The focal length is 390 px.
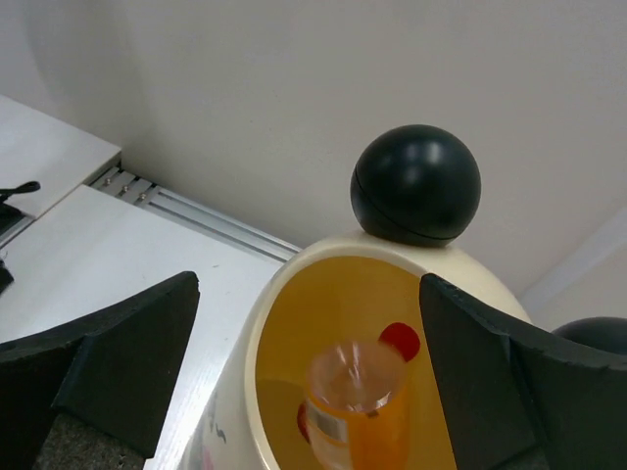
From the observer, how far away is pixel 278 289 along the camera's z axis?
22.5cm

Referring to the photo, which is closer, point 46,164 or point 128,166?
point 46,164

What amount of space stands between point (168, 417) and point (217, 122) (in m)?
0.40

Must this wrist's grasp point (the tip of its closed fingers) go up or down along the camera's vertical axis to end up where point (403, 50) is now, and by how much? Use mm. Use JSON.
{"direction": "up", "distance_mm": 241}

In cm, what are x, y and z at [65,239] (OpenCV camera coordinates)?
(-34.3, 0.9, 50.7)

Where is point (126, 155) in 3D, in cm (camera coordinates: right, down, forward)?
(-33.5, -13.2, 65.4)

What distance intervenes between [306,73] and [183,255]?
0.31m

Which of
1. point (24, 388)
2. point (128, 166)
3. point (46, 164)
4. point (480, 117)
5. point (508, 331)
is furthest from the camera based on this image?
point (128, 166)

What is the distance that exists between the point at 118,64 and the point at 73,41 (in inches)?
2.60

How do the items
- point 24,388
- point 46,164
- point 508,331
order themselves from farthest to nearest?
1. point 46,164
2. point 508,331
3. point 24,388

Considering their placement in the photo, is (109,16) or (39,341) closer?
(39,341)

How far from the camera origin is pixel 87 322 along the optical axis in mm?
93

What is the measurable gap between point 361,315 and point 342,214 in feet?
1.30

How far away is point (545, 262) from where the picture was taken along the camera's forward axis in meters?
0.63

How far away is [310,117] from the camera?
21.45 inches

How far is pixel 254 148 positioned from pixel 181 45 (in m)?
0.17

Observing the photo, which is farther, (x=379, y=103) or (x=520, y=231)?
(x=520, y=231)

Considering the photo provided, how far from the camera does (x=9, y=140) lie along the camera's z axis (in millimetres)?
574

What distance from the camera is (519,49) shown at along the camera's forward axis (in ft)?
1.45

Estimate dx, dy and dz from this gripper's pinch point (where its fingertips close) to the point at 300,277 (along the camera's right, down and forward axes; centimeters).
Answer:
(-0.7, 0.8, 8.0)

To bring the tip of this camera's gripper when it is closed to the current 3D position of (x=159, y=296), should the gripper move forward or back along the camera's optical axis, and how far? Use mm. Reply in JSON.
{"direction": "back", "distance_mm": 33}

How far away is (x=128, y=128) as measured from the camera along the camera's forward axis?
0.62 m

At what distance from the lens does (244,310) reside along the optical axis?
0.54 m

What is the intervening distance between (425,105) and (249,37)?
245 millimetres

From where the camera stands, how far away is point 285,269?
227 mm

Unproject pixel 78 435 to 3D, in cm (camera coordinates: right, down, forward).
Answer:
(-5.0, 4.2, 7.8)

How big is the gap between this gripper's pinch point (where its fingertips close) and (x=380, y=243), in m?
0.08
